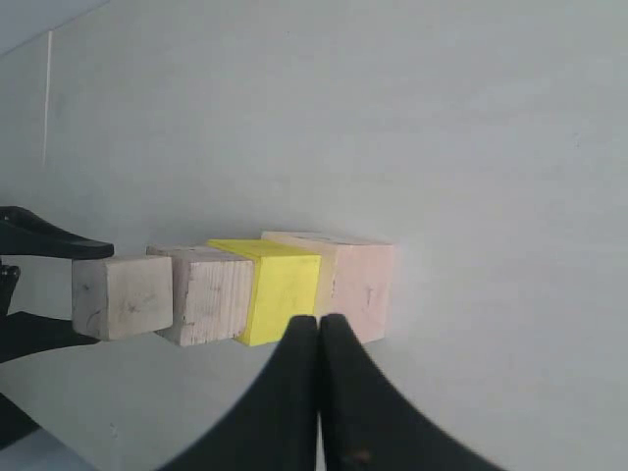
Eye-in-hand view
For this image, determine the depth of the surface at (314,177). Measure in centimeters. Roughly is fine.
48 cm
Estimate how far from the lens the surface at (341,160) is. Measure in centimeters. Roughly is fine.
46 cm
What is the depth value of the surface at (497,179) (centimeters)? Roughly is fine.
37 cm
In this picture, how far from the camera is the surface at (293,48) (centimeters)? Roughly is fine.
51 cm
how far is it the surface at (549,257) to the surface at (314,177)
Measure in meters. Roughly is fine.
0.23 m
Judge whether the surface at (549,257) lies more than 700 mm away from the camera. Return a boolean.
false
